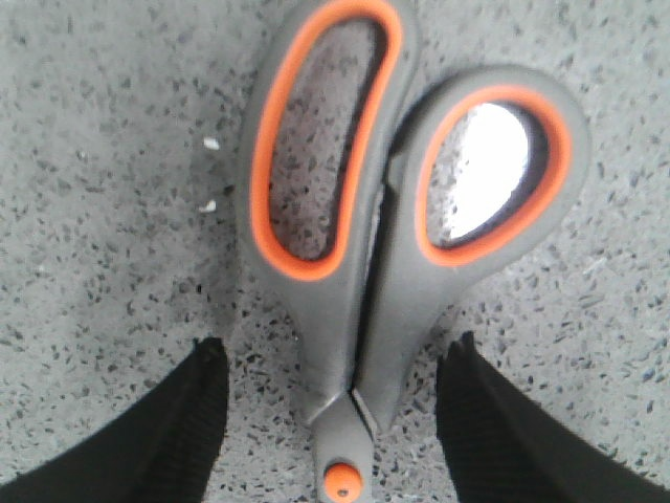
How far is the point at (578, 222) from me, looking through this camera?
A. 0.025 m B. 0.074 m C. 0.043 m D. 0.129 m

D

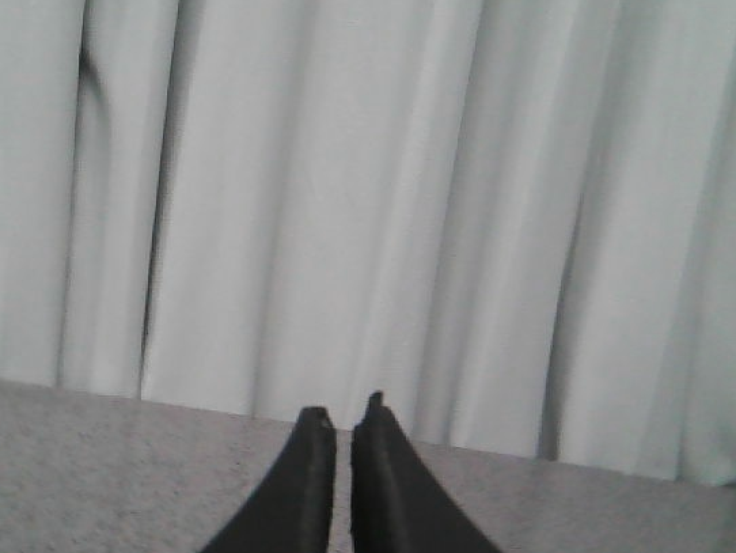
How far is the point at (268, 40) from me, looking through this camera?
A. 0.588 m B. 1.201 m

A

